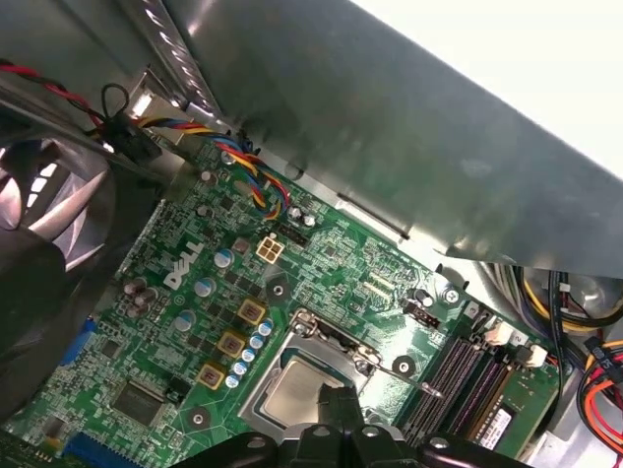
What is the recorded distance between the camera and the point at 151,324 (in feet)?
0.628

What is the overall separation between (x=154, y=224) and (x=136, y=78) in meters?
0.071

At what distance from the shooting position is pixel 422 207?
13.7 centimetres

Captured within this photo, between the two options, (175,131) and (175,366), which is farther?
(175,366)

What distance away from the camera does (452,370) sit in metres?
0.196

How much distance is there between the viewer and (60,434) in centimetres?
18.7

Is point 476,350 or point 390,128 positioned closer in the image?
point 390,128

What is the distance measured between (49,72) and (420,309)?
0.180 metres

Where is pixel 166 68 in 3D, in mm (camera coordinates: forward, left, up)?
(154, 57, 66)

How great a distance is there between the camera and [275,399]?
18.9 centimetres

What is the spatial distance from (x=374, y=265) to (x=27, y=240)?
0.147m

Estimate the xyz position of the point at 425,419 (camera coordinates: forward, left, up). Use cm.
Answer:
(19.5, -5.8, -9.4)

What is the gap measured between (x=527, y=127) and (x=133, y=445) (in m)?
0.216

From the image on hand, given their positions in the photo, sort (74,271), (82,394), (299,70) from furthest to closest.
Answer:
(82,394), (74,271), (299,70)

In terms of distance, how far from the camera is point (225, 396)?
193 millimetres

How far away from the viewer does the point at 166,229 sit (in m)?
0.193

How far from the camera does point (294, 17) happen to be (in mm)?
68

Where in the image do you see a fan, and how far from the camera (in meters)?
(37,206), 0.136 meters
